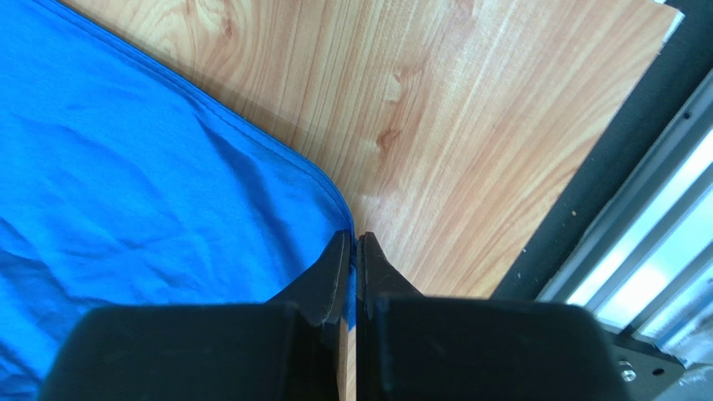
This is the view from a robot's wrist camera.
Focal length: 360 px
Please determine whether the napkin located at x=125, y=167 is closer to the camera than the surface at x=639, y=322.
Yes.
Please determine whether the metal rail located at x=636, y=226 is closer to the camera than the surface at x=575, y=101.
No.
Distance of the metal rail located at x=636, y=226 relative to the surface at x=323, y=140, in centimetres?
15.3
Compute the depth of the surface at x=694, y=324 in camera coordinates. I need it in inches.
7.6
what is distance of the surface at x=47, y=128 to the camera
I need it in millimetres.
160
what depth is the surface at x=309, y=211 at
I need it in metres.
0.169
